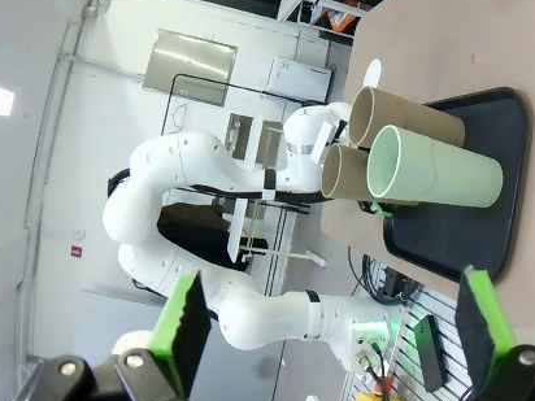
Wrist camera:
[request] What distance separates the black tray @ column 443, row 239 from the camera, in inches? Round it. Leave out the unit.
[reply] 26
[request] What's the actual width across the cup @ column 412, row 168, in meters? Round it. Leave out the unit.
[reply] 0.07
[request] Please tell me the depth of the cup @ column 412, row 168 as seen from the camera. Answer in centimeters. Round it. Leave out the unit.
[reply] 51
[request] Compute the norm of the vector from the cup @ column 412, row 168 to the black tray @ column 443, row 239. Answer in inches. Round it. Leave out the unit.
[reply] 8
